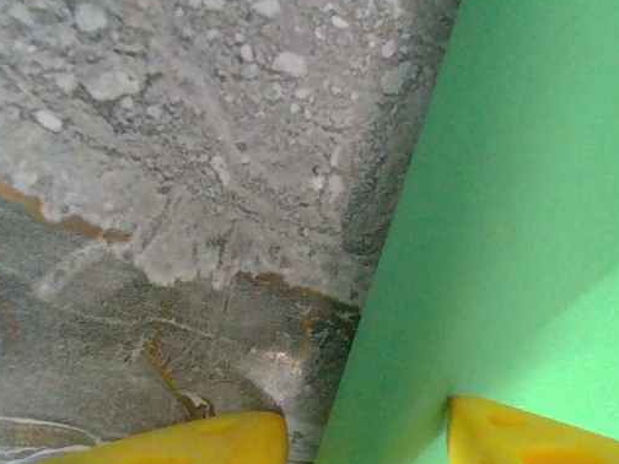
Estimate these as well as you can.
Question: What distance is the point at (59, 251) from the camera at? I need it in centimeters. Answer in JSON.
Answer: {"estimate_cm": 6.9}

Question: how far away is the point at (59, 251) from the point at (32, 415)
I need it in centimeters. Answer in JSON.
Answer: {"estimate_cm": 2.9}

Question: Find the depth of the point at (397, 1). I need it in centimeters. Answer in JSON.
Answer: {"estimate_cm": 6.6}

